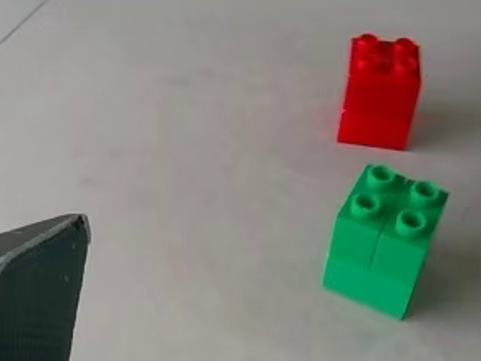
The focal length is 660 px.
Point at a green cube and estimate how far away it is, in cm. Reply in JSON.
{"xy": [387, 219], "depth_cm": 21.5}
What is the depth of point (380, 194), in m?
0.223
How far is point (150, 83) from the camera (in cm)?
32.9
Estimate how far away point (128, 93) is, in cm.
32.3
